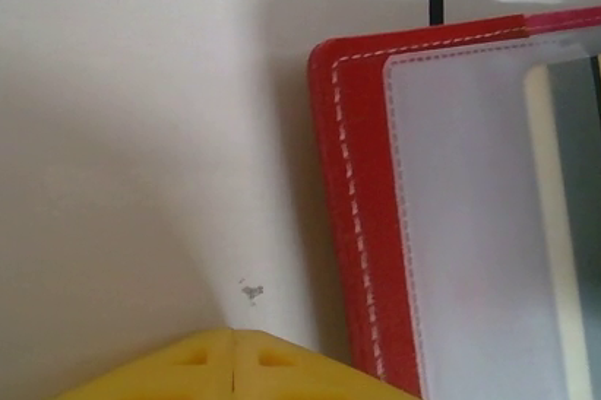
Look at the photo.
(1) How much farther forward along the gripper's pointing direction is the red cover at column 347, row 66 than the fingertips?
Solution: Approx. 0.8 inches.
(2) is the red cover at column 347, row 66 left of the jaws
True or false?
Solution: False.
